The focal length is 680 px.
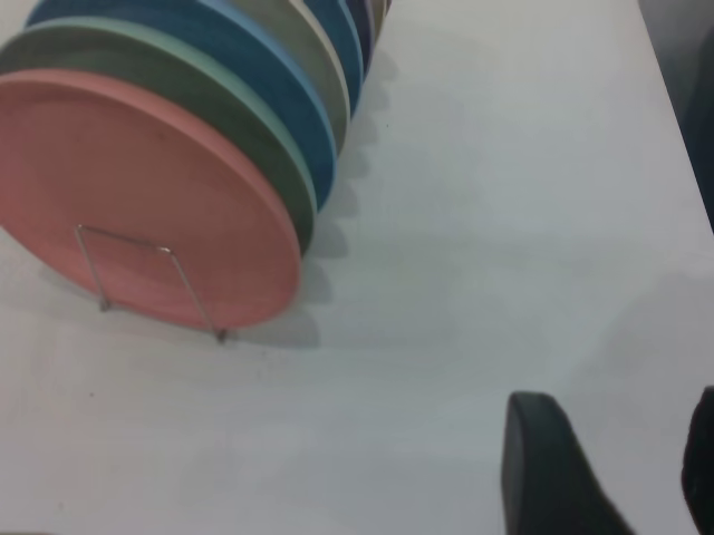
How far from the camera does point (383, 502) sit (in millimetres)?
409

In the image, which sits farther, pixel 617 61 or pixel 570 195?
pixel 617 61

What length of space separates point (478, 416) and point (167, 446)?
196mm

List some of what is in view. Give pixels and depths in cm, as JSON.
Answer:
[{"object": "rack", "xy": [123, 236], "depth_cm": 40.6}]

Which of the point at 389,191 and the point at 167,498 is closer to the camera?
the point at 167,498

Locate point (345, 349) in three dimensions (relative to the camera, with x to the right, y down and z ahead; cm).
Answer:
(-0.4, 5.2, 46.0)

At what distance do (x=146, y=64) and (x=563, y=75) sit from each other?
0.401 m

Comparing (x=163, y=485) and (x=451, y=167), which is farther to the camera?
(x=451, y=167)

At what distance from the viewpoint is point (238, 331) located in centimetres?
46.4

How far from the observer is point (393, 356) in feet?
1.502

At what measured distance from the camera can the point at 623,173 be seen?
545 millimetres

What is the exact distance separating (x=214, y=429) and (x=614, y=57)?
472mm

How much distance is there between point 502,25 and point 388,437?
40.7 cm

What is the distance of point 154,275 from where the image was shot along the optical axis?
0.436 m

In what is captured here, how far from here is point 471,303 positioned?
480 mm

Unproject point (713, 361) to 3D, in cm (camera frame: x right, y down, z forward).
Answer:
(24.4, 6.0, 46.2)

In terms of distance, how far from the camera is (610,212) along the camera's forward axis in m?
0.525

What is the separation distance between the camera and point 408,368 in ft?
1.489
